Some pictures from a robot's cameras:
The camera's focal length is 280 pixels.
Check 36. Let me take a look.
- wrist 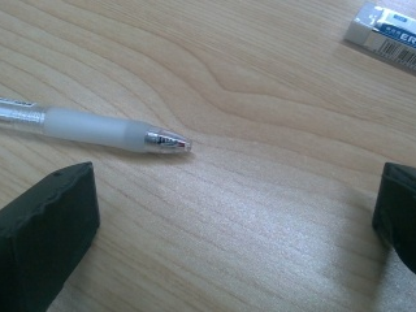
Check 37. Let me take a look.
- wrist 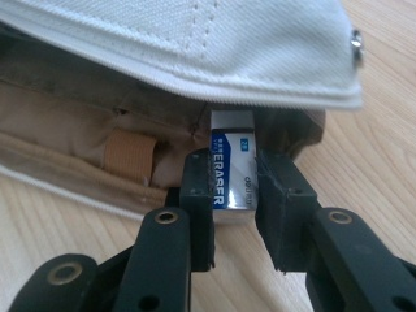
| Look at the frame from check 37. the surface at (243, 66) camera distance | 63mm |
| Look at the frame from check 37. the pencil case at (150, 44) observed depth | 65mm |
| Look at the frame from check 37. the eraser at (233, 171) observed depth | 92mm |
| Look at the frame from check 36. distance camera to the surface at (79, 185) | 74mm |
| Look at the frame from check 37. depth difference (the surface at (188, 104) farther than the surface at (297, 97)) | 70mm |
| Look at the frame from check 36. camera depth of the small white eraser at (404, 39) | 119mm |
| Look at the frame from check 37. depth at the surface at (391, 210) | 129mm |
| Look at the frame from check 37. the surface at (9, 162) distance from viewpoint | 152mm |
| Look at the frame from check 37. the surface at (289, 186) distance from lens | 74mm |
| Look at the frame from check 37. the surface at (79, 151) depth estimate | 127mm |
